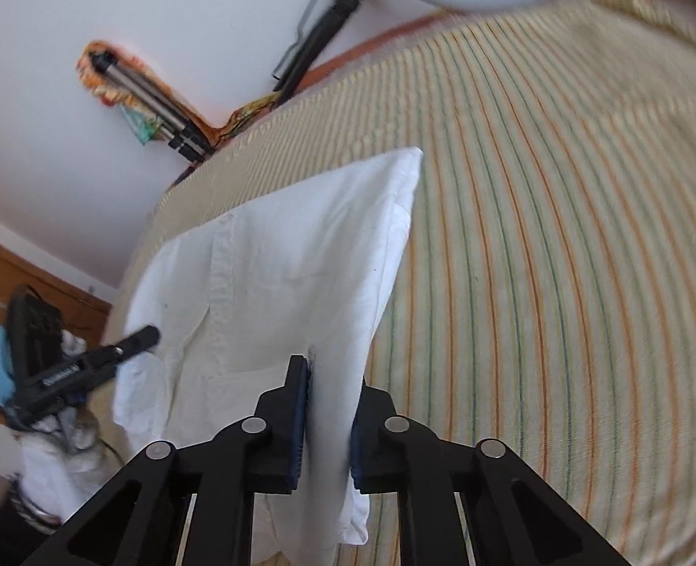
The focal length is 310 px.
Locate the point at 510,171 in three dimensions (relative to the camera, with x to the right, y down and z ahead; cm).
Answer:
(8.4, -5.6, 13.8)

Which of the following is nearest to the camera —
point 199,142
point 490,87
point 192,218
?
point 490,87

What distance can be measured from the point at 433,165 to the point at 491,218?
0.06m

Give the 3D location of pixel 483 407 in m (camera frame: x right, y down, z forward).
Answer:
(0.051, 0.046, 0.102)

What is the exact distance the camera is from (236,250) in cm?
20.2

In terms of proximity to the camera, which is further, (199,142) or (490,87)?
(199,142)

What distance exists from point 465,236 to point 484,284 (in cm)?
2.7

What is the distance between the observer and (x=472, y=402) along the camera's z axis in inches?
4.15

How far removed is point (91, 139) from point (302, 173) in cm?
66.7

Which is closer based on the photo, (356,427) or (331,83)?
(356,427)

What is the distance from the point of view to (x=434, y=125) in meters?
0.18

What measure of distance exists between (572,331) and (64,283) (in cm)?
188.2

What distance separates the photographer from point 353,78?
28.8cm

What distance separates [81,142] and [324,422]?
86.0 centimetres

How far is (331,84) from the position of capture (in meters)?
0.32

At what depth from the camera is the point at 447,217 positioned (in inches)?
5.86

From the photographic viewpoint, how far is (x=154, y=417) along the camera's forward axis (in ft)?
0.67

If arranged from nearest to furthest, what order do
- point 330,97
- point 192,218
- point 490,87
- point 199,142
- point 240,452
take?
point 240,452
point 490,87
point 330,97
point 192,218
point 199,142

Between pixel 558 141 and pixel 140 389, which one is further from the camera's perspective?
pixel 140 389

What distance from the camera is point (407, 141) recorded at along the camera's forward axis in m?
0.19

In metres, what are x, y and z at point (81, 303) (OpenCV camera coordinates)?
(-1.373, 0.111, 1.186)

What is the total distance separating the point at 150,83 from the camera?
0.37 m

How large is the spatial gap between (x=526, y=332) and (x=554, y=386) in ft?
0.08
